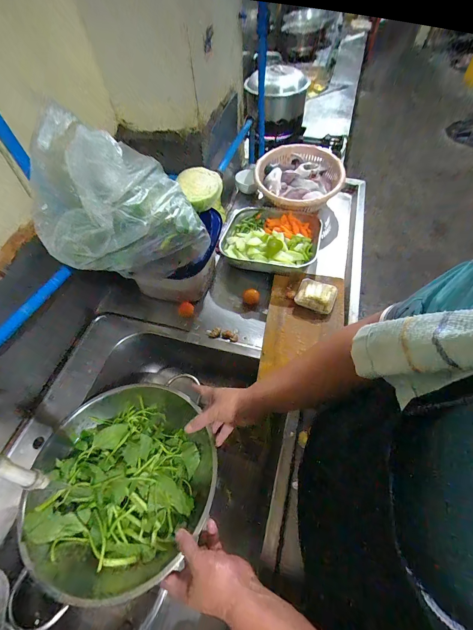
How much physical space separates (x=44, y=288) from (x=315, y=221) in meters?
0.684

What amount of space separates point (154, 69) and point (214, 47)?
7.27 inches

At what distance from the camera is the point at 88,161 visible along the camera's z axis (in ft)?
1.071

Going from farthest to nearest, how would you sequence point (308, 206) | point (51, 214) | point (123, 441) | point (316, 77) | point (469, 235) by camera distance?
point (316, 77), point (308, 206), point (123, 441), point (469, 235), point (51, 214)

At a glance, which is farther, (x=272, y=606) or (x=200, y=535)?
(x=200, y=535)

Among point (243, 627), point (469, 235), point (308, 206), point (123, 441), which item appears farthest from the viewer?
point (308, 206)

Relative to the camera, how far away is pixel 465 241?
1.524ft

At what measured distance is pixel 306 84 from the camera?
107.5 cm

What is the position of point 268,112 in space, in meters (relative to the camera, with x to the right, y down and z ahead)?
(0.127, -0.800, 1.082)

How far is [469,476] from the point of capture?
188 millimetres

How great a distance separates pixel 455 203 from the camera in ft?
1.337

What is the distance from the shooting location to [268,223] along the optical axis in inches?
32.46

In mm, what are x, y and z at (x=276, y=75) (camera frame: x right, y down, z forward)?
(146, -882, 1008)

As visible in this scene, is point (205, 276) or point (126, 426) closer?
point (126, 426)

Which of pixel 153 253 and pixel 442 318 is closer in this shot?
pixel 442 318

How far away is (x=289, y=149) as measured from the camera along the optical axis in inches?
33.56

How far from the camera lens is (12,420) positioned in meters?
0.534

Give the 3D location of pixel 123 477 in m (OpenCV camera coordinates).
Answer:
(-0.202, 0.291, 0.488)

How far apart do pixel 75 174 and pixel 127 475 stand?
0.489 m

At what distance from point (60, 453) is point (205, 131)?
76.6cm

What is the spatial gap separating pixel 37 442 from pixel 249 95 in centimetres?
129.4

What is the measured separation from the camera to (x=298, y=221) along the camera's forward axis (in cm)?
79.9

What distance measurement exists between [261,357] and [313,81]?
5.110 feet
